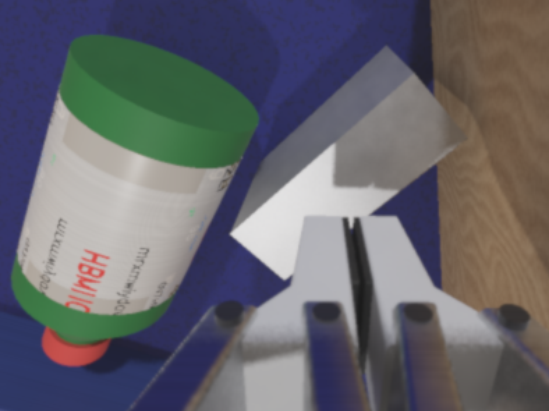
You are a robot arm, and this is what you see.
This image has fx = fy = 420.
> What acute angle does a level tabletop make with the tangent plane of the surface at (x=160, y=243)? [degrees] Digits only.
40
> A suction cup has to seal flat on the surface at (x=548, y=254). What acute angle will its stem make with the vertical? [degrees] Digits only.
90
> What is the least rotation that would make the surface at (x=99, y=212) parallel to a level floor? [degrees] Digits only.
0
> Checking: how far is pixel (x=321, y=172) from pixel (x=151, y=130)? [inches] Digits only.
2.1
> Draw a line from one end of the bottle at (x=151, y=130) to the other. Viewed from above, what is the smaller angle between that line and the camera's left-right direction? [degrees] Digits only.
65
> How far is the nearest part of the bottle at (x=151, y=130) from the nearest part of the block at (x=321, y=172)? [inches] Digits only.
0.3
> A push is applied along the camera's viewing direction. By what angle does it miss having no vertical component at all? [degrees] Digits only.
61
